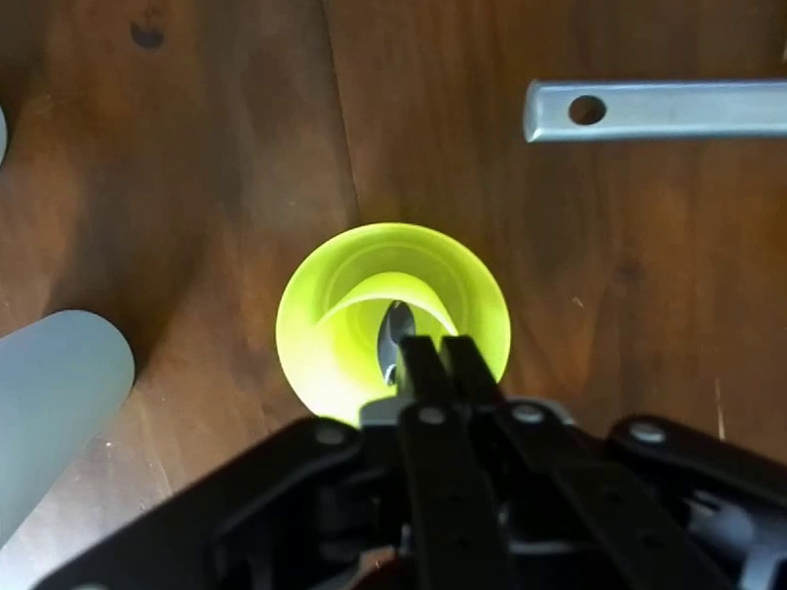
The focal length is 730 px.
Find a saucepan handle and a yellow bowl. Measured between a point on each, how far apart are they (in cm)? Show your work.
Saucepan handle: at (719, 111), depth: about 27.6 cm
Yellow bowl: at (467, 284), depth: about 37.0 cm
Offset in the image plane: about 9.8 cm
Depth offset = 37.0 - 27.6 = 9.4 cm
Straight-line distance = sqrt(offset in the image plane^2 + depth offset^2) = sqrt(9.8^2 + 9.4^2) = 13.6 cm
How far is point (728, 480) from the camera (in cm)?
10.7
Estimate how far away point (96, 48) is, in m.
0.402
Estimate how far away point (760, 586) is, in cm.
10.3
